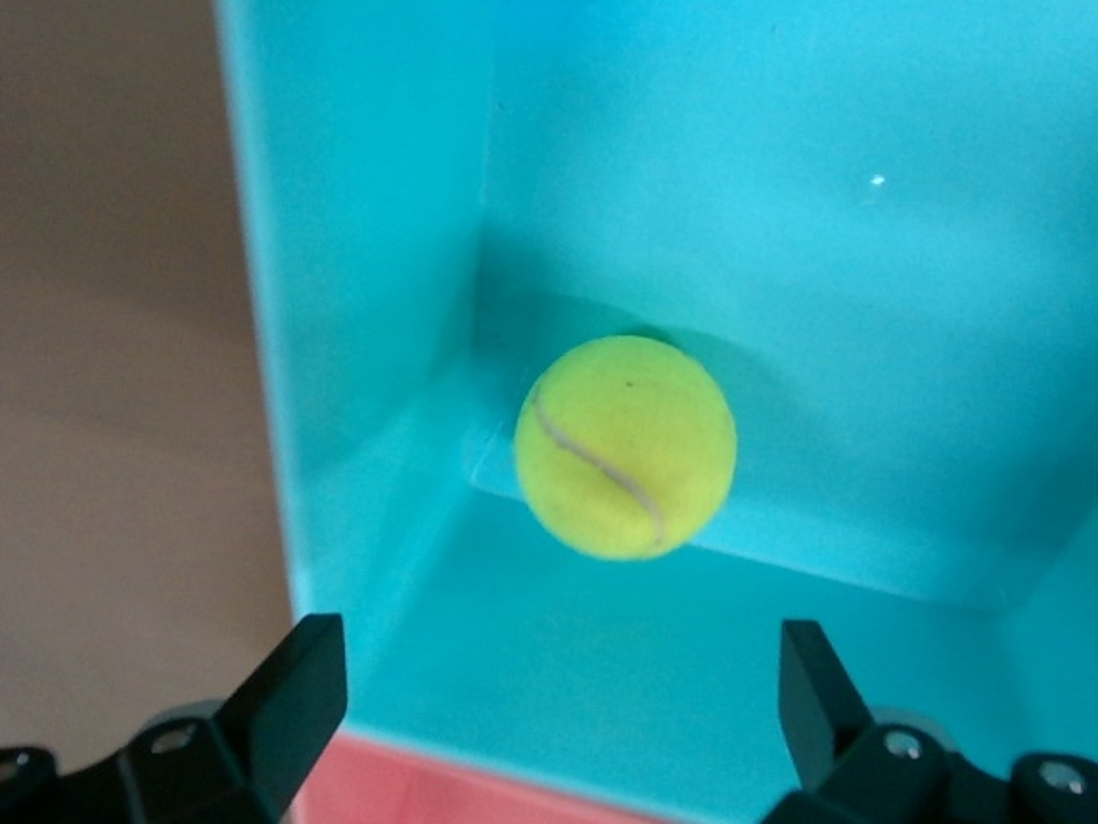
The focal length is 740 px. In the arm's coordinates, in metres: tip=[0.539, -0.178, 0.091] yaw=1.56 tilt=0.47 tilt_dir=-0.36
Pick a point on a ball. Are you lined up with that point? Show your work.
Ball: pixel (623, 432)
Going straight down, the gripper lands at: (596, 532)
Gap right in the picture ~ 0.006 m
Gap up in the picture ~ 0.025 m
Picture right, in the arm's axes = (cos(yaw), sin(yaw)) = (cos(1.56), sin(1.56)) = (0.011, 1.000)
Picture up, in the arm's axes = (-sin(yaw), cos(yaw)) = (-1.000, 0.011)
Move = gap right * picture right + gap up * picture up = 0.006 * (0.011, 1.000) + 0.025 * (-1.000, 0.011) = (-0.025, 0.006) m
Target = tip + move = (0.539, -0.178) + (-0.025, 0.006) = (0.514, -0.172) m
Length of the move = sqrt((-0.025)**2 + 0.006**2) = 0.026 m
Lined up (within 0.02 m)? 0.026 >= 0.02, so no
